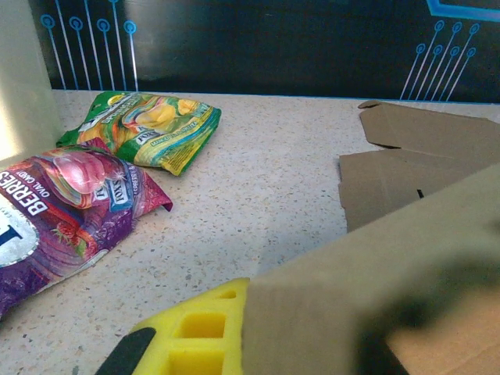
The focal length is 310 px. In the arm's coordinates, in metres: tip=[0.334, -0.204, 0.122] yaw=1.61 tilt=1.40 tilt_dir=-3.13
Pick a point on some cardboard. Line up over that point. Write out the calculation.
Cardboard: at (443, 148)
Where the gripper would land: below the picture
Gap right in the picture ≈ 0.271 m
Gap up in the picture ≈ 0.314 m
Picture right, in the arm's axes = (cos(yaw), sin(yaw)) = (cos(1.61), sin(1.61)) = (-0.039, 0.999)
Picture up, in the arm's axes = (-sin(yaw), cos(yaw)) = (-0.999, -0.039)
Move = gap right × picture right + gap up × picture up = 0.271 × (-0.039, 0.999) + 0.314 × (-0.999, -0.039) = (-0.324, 0.258) m
New position = tip + move = (0.334, -0.204) + (-0.324, 0.258) = (0.010, 0.054) m
Length of the move = √((-0.324)² + 0.258²) = 0.414 m
Already lined up (within 0.02 m)? 0.414 ≥ 0.02, so no
